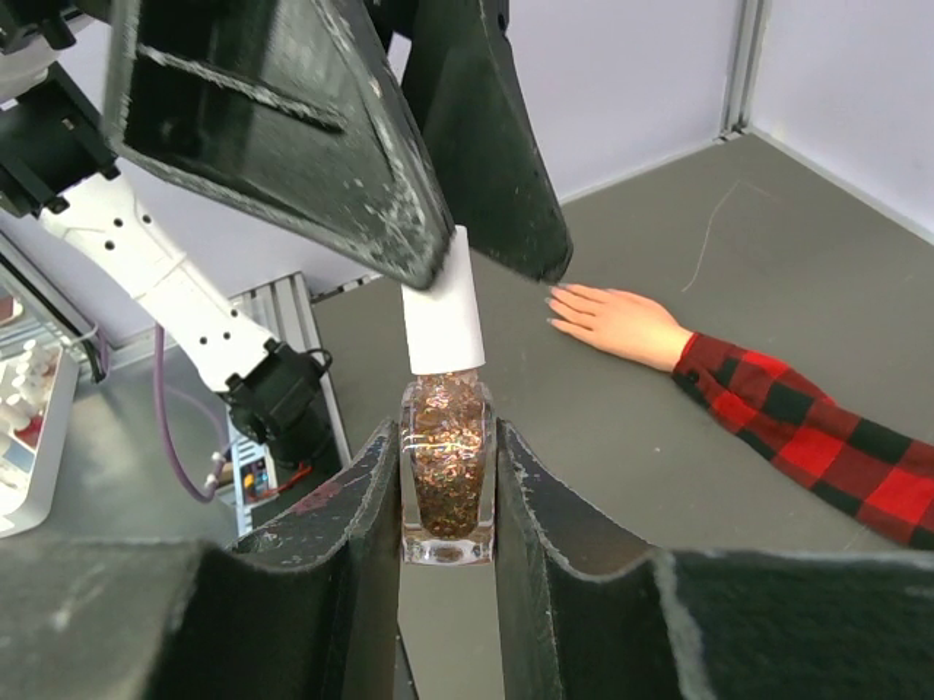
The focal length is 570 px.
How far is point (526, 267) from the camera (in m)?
0.161
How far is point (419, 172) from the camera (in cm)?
10.7
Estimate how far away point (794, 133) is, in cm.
82.4
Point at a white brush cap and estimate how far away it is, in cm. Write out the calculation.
Position in the image: (442, 320)
Opposite edges: (403, 306), (474, 296)
Apparent size = sqrt((474 - 403)^2 + (306 - 296)^2) = 72 px
True size ≈ 1.5 cm
Distance = focal length * true size / apparent size = 570 * 1.5 / 72 = 11.9 cm
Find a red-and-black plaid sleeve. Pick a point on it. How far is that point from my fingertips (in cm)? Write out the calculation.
Where the fingertips would meet: at (452, 432), depth ≈ 14.9 cm
Red-and-black plaid sleeve: at (873, 473), depth ≈ 47.2 cm
Ahead = object depth - fingertip depth = 47.2 - 14.9 = 32.3 cm
Right of the fingertips ≈ 34.3 cm
Down from the fingertips ≈ 7.9 cm
Total distance = sqrt(ahead^2 + right^2 + down^2) = sqrt(32.3^2 + 34.3^2 + 7.9^2) = 47.8 cm
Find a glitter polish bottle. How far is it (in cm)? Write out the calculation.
Position in the image: (445, 423)
Opposite edges: (443, 270), (451, 563)
Apparent size = sqrt((451 - 443)^2 + (563 - 270)^2) = 293 px
True size ≈ 6.2 cm
Distance = focal length * true size / apparent size = 570 * 6.2 / 293 = 12.1 cm
